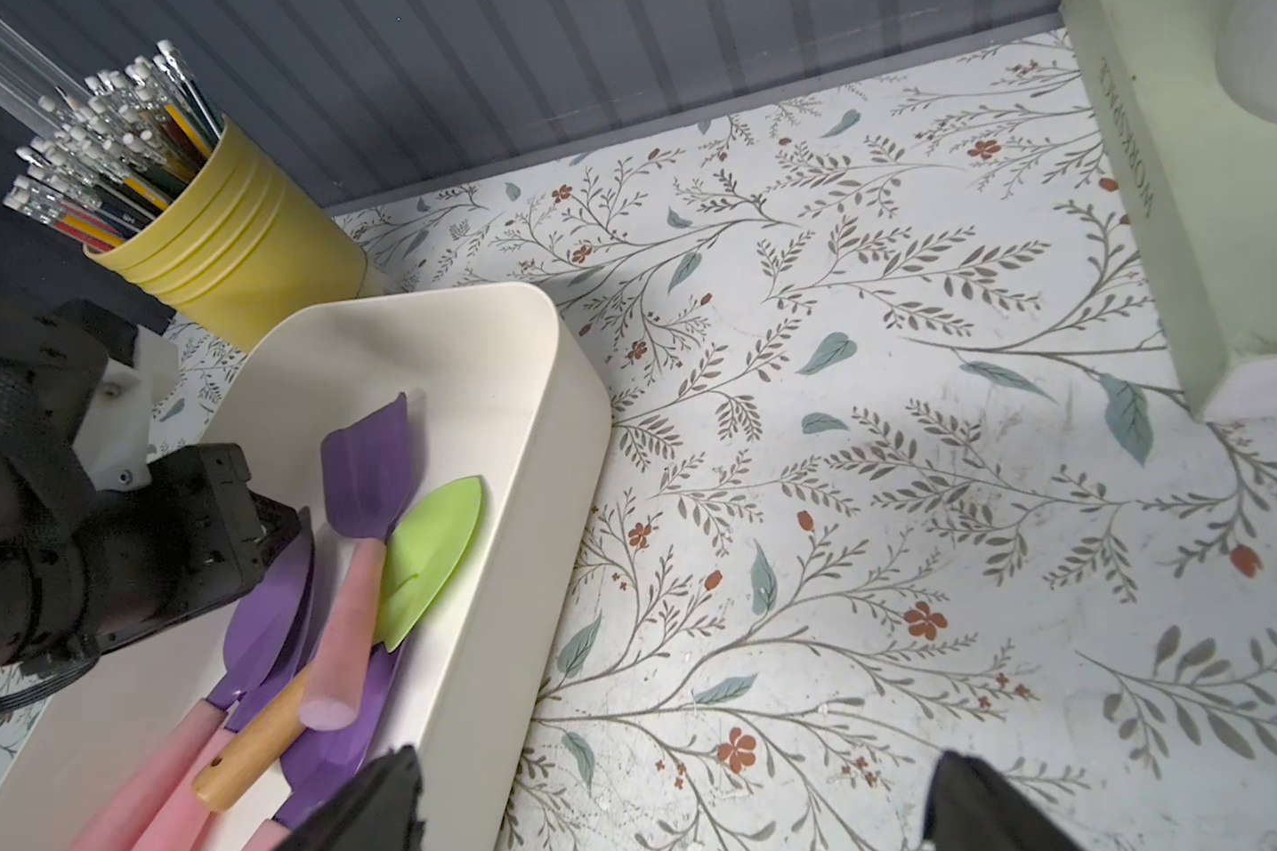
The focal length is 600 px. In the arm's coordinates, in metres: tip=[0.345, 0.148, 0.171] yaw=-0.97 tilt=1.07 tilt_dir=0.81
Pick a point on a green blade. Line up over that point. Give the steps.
Green blade: pixel (432, 537)
Where the gripper would land: (840, 828)
Gap right in the picture ≈ -0.213 m
Gap up in the picture ≈ 0.136 m
Picture right, in the arm's axes = (cos(yaw), sin(yaw)) = (cos(-0.97), sin(-0.97)) = (0.565, -0.825)
Picture up, in the arm's axes = (-sin(yaw), cos(yaw)) = (0.825, 0.565)
Move = gap right × picture right + gap up × picture up = -0.213 × (0.565, -0.825) + 0.136 × (0.825, 0.565) = (-0.008, 0.253) m
New position = tip + move = (0.345, 0.148) + (-0.008, 0.253) = (0.337, 0.401) m
Distance to move = √((-0.008)² + 0.253²) = 0.253 m
Lined up before moving (within 0.02 m)? 0.253 ≥ 0.02, so no
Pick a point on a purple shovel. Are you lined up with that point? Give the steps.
Purple shovel: pixel (326, 756)
Where the gripper would land: (840, 828)
Gap right in the picture ≈ -0.255 m
Gap up in the picture ≈ 0.031 m
Picture right, in the arm's axes = (cos(yaw), sin(yaw)) = (cos(-0.97), sin(-0.97)) = (0.565, -0.825)
Picture up, in the arm's axes = (-sin(yaw), cos(yaw)) = (0.825, 0.565)
Move = gap right × picture right + gap up × picture up = -0.255 × (0.565, -0.825) + 0.031 × (0.825, 0.565) = (-0.118, 0.228) m
New position = tip + move = (0.345, 0.148) + (-0.118, 0.228) = (0.227, 0.376) m
Distance to move = √((-0.118)² + 0.228²) = 0.257 m
Lined up (within 0.02 m)? 0.257 ≥ 0.02, so no
